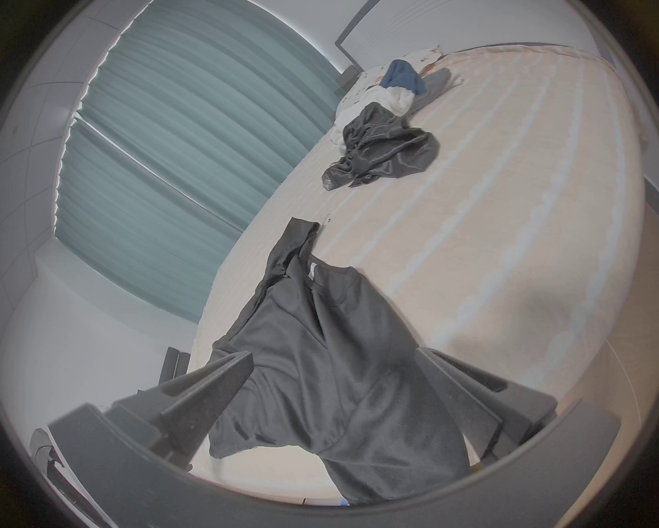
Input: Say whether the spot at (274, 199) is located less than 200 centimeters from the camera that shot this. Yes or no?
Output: yes
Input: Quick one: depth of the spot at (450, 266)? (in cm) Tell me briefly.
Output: Maybe 15.1 centimeters.
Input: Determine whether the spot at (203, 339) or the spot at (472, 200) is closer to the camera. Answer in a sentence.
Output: The spot at (472, 200) is the nearer one.
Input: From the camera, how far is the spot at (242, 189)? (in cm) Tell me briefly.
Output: About 145.0 centimeters.
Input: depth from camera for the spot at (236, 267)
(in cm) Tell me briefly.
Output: Depth: 83.4 centimeters.
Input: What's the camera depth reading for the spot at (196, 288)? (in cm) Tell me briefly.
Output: 187.6 centimeters.
